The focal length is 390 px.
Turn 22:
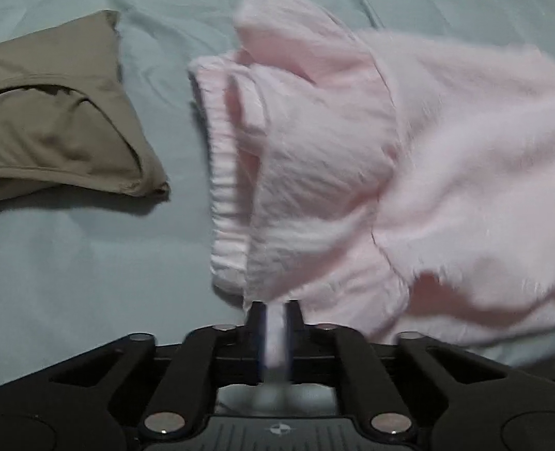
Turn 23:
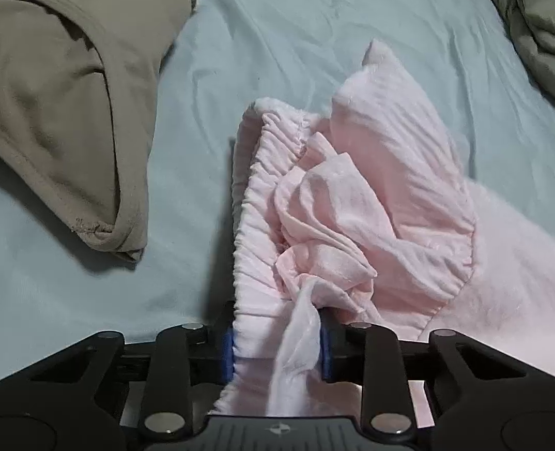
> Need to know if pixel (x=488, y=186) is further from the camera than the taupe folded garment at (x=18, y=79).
Yes
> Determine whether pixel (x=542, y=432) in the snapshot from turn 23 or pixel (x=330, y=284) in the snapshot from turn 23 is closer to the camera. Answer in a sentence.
Weighing pixel (x=542, y=432) in the snapshot from turn 23 against pixel (x=330, y=284) in the snapshot from turn 23 for camera distance, the nearer is pixel (x=542, y=432) in the snapshot from turn 23.
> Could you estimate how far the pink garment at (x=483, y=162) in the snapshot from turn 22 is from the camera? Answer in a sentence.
The estimated depth of the pink garment at (x=483, y=162) in the snapshot from turn 22 from the camera is 22.0cm.
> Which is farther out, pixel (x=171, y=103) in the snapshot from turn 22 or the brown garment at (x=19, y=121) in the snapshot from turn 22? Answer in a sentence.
Given pixel (x=171, y=103) in the snapshot from turn 22 and the brown garment at (x=19, y=121) in the snapshot from turn 22, the farther one from the lens is pixel (x=171, y=103) in the snapshot from turn 22.
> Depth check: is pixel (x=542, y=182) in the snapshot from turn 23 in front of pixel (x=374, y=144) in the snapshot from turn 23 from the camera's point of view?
No
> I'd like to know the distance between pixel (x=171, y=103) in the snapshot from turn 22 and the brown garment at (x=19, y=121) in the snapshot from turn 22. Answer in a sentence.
The brown garment at (x=19, y=121) in the snapshot from turn 22 lies at a distance from pixel (x=171, y=103) in the snapshot from turn 22 of about 11.1cm.
